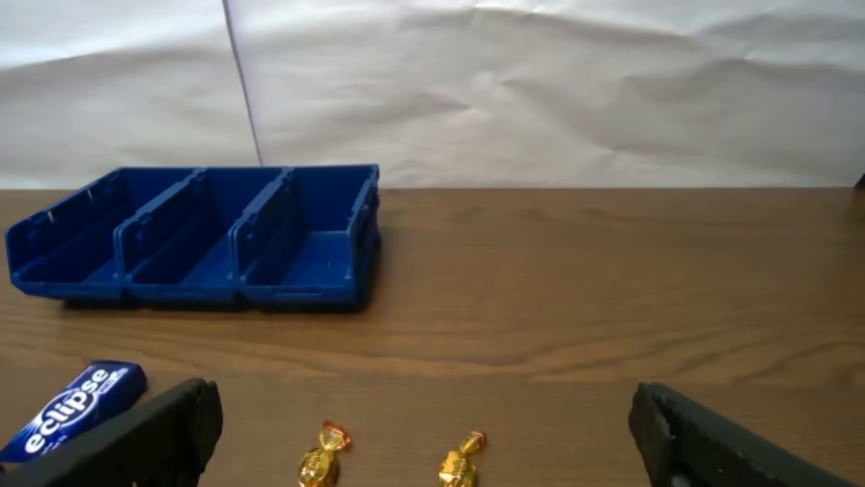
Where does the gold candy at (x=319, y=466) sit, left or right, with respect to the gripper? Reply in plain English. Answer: Left, judging by the image.
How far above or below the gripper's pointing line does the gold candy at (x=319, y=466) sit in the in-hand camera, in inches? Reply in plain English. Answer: Nudge it 6 in down.
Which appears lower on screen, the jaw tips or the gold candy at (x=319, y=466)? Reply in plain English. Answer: The gold candy at (x=319, y=466) is lower in the shot.
